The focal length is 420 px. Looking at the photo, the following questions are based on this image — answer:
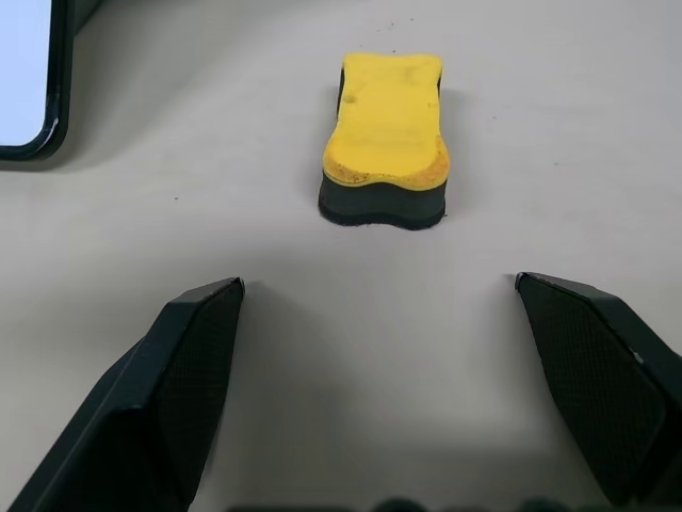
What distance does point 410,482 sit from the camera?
0.082 m

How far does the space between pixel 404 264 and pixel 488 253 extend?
0.023 metres

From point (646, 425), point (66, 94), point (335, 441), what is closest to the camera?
point (646, 425)

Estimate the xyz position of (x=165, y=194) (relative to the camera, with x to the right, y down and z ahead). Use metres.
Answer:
(-0.050, -0.018, 0.124)

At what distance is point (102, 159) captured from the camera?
0.425 feet

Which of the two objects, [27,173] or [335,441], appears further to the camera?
[27,173]

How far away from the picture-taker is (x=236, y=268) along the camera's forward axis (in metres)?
0.106

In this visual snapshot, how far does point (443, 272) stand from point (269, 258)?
4.6 cm

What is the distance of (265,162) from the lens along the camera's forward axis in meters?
0.129

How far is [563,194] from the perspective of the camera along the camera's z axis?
122mm

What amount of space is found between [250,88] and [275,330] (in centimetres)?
9.1

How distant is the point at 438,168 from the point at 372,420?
0.062m

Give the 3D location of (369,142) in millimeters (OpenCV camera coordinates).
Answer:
(9, -30, 110)

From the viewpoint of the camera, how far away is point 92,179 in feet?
0.412

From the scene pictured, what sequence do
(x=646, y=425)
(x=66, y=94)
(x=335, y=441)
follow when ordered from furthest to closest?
(x=66, y=94), (x=335, y=441), (x=646, y=425)

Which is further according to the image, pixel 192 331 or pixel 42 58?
pixel 42 58

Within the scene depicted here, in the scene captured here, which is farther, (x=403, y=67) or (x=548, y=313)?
(x=403, y=67)

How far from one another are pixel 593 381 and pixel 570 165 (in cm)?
7.8

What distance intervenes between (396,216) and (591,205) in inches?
2.28

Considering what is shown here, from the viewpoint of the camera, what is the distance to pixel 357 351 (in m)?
0.096

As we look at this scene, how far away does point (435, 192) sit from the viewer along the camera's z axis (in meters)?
0.107

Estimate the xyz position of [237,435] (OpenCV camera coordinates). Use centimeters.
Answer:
(-2.0, 3.7, 8.6)

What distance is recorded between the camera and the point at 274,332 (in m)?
0.098
